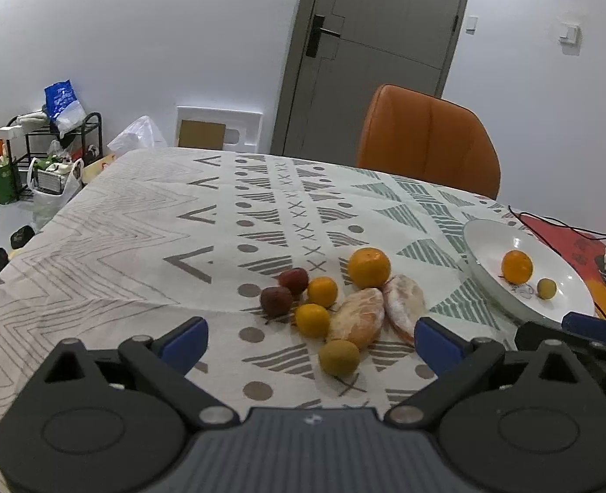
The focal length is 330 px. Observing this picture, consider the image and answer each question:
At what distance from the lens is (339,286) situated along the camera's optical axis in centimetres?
28.3

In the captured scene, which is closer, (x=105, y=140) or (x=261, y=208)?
(x=261, y=208)

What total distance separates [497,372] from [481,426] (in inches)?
1.38

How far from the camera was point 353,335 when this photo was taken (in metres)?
0.219

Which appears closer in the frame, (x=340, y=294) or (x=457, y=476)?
(x=457, y=476)

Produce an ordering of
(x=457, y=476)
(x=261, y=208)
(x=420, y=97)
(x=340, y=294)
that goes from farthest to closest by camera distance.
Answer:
(x=420, y=97), (x=261, y=208), (x=340, y=294), (x=457, y=476)

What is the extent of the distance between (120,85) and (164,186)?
149.0 centimetres

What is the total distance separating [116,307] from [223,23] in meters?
1.581

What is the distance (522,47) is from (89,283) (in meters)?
1.546

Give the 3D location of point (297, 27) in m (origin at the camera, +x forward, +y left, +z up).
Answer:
(1.333, 0.032, 1.070)

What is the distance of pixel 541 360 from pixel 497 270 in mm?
333

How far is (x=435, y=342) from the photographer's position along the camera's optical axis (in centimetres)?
11.7

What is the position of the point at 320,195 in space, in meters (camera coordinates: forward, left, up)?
(0.414, -0.022, 0.066)

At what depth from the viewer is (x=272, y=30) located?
4.373 ft

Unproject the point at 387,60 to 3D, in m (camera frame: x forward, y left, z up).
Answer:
(1.458, -0.434, 0.974)

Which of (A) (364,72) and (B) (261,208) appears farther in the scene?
(A) (364,72)

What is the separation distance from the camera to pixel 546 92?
845mm

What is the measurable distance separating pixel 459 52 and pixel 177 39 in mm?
1472

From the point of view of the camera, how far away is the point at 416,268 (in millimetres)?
322

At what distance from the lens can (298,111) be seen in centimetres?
158.3

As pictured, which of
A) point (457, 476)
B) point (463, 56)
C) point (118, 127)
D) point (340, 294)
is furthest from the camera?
point (118, 127)

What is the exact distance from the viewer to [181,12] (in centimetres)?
120.8

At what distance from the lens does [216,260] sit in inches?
10.59
